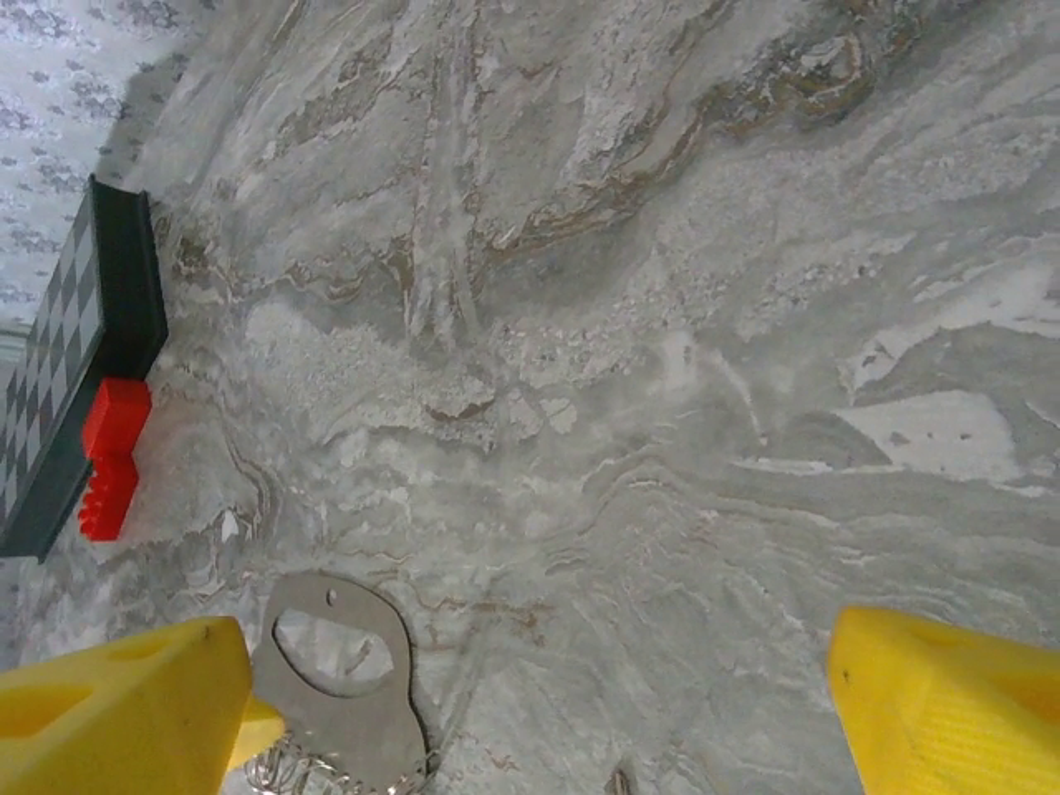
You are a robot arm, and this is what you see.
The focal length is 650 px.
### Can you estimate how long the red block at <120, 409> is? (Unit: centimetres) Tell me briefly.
6.5 cm or so.

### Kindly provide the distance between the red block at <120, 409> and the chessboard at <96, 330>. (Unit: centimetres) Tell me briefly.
They're about 6.2 cm apart.

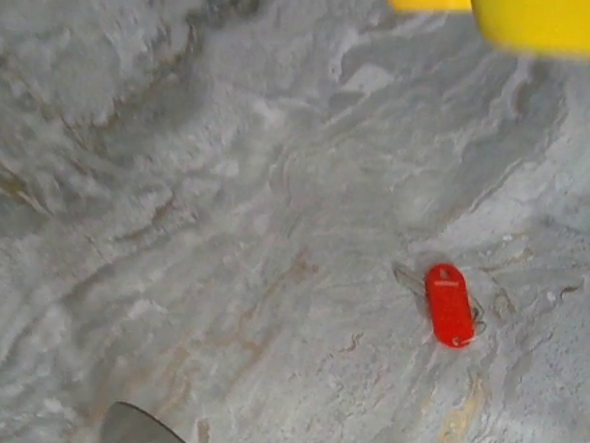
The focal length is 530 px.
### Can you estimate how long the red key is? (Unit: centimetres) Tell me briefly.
4.7 cm or so.

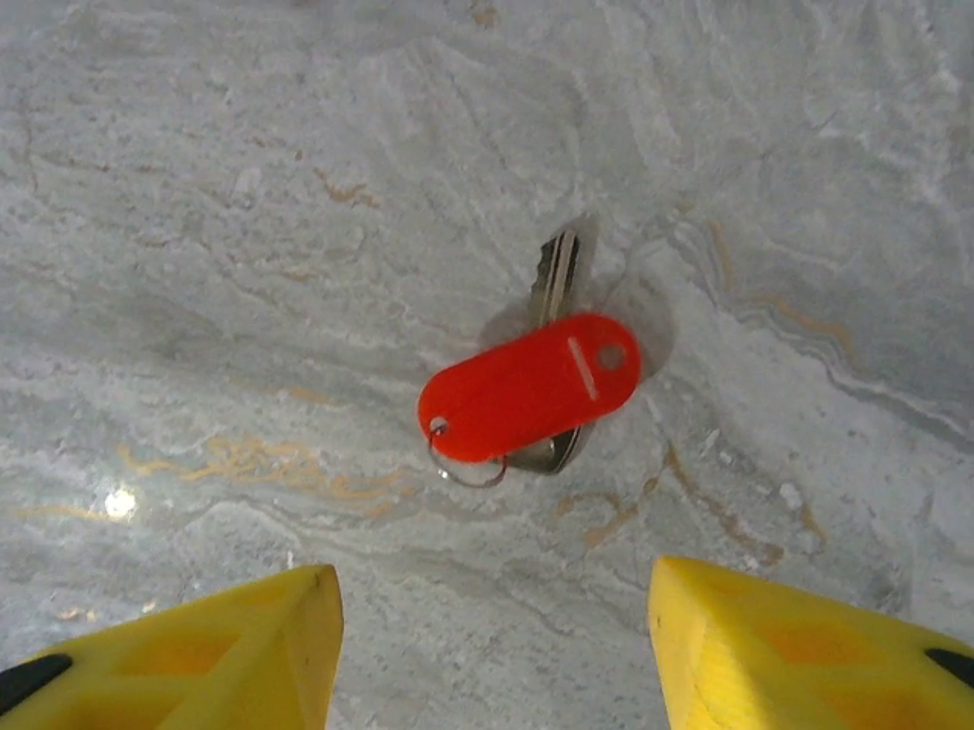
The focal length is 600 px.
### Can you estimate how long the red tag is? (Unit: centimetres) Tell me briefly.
4.8 cm or so.

